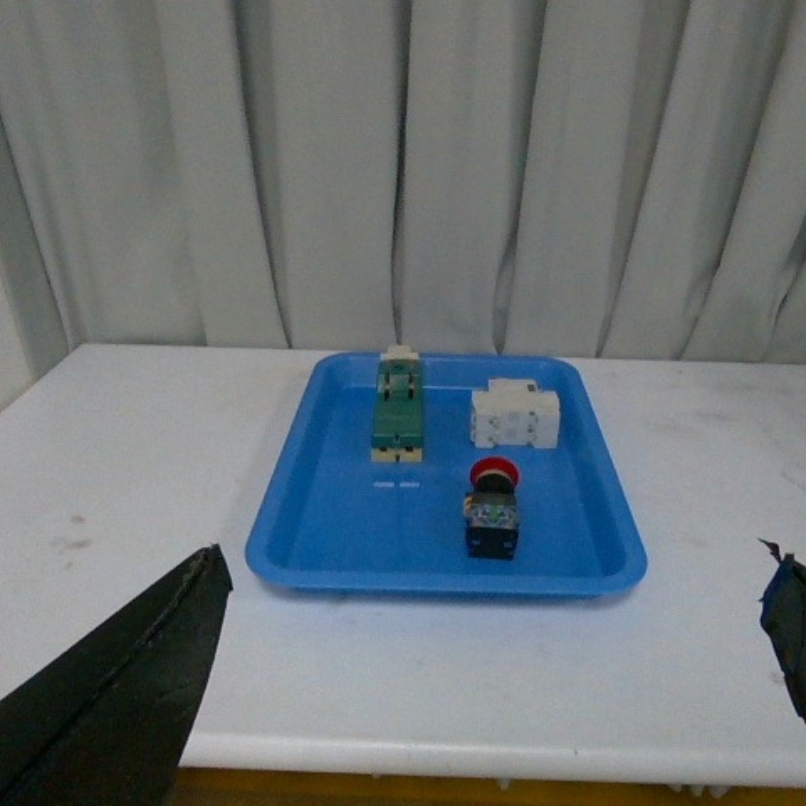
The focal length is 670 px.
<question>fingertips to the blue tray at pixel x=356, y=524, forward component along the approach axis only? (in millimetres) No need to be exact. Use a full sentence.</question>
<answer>The approach-axis offset between the TCP and the blue tray at pixel x=356, y=524 is 318 mm.</answer>
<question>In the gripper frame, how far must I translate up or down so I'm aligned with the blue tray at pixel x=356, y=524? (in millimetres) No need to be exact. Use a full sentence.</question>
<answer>The up/down move of the end effector in its own frame that lines it up with the blue tray at pixel x=356, y=524 is 256 mm down.</answer>
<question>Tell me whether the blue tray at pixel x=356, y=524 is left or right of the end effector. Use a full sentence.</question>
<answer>The side of the gripper that the blue tray at pixel x=356, y=524 is on is the left.</answer>
